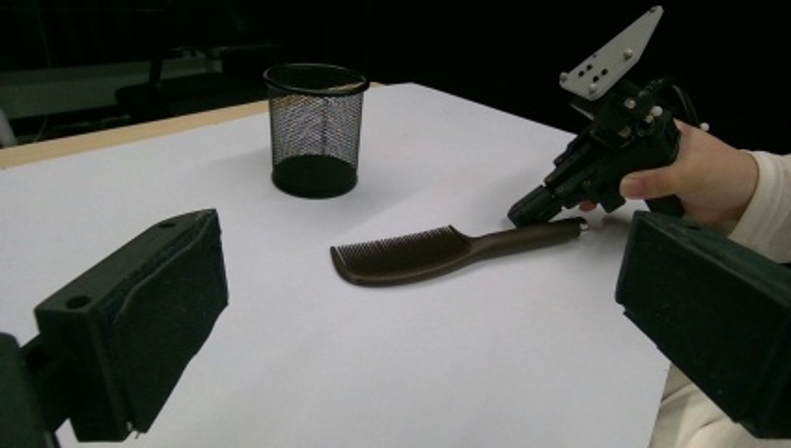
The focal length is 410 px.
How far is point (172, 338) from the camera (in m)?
0.073
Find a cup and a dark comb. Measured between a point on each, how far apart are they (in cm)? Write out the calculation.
Cup: at (318, 81), depth: about 37.5 cm
Dark comb: at (407, 258), depth: about 30.4 cm
Difference in the image plane: about 17.8 cm
Depth difference = 37.5 - 30.4 = 7.1 cm
Total distance = sqrt(difference in the image plane^2 + depth difference^2) = sqrt(17.8^2 + 7.1^2) = 19.2 cm
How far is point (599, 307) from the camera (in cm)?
29.2
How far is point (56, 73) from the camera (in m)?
1.350
